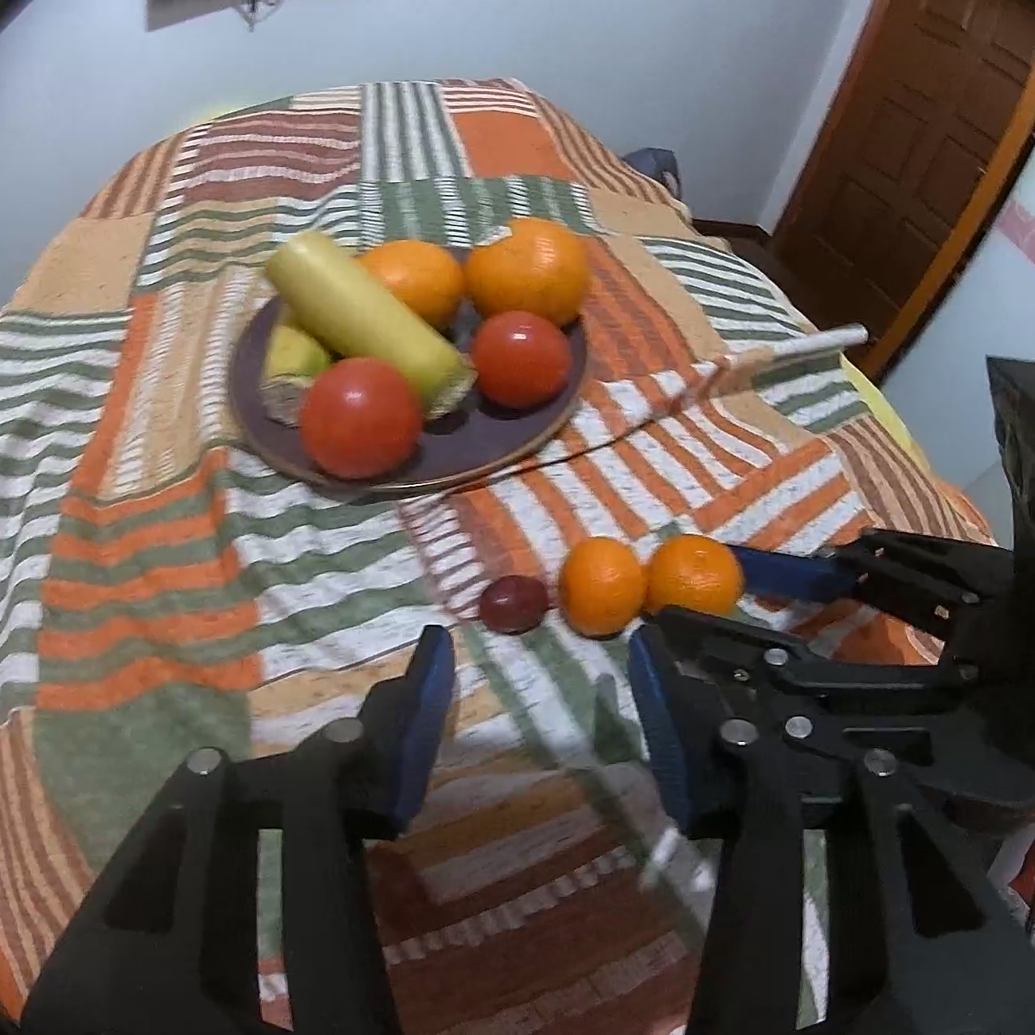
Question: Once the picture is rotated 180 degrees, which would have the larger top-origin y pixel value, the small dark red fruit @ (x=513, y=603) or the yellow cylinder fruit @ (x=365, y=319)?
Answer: The yellow cylinder fruit

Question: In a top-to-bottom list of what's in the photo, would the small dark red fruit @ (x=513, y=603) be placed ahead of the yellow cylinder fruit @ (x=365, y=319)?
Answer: No

